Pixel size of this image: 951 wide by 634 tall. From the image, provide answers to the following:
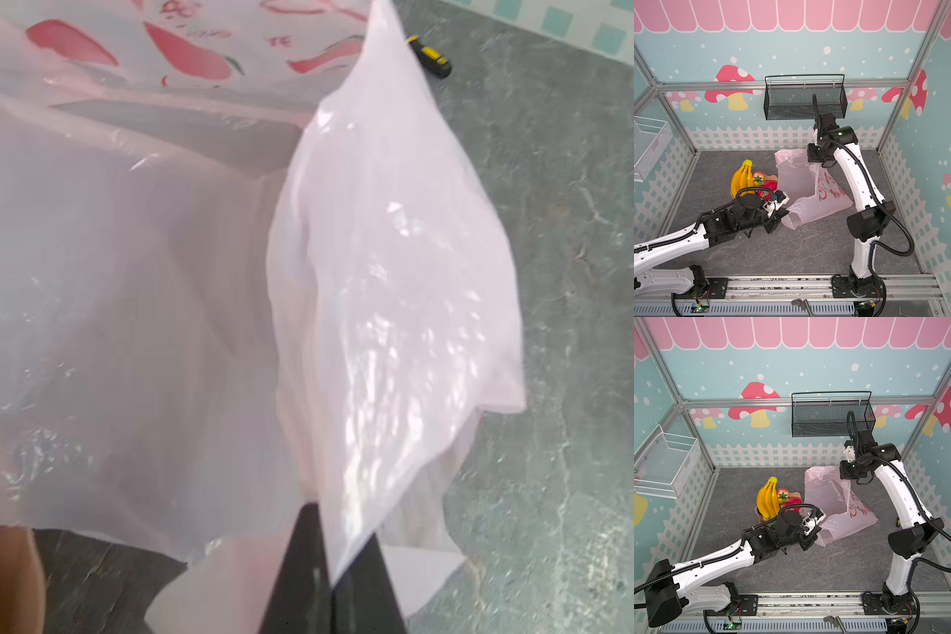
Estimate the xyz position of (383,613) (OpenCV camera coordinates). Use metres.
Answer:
(0.009, 0.036, 0.071)

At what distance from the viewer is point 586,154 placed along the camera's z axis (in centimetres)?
42.9

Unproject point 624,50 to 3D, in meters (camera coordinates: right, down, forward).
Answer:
(0.352, -0.286, 0.518)

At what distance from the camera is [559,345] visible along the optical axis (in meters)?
0.351

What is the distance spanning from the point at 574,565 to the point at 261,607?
0.246 meters

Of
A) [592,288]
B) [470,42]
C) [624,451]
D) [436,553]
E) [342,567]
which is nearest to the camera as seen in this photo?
[342,567]

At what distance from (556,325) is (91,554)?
1.086 feet

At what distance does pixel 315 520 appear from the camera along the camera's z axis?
0.089 metres

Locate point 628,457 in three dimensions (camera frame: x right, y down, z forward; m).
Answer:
(0.199, 0.081, 0.318)

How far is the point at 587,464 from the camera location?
31.7 cm

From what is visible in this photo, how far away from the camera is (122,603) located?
0.954 ft

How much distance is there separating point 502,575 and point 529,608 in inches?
0.74

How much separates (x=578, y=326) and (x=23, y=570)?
0.361 m

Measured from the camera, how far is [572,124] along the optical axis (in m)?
0.445

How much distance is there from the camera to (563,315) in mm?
360

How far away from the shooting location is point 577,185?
414 mm

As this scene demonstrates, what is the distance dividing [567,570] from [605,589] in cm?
2.2

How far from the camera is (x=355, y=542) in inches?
3.18

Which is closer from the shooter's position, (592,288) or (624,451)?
(624,451)

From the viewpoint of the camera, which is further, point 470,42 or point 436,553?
point 470,42

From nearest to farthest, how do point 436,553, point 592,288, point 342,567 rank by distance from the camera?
point 342,567 < point 436,553 < point 592,288

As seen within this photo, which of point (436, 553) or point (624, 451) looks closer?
point (436, 553)

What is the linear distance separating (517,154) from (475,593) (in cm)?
32.9
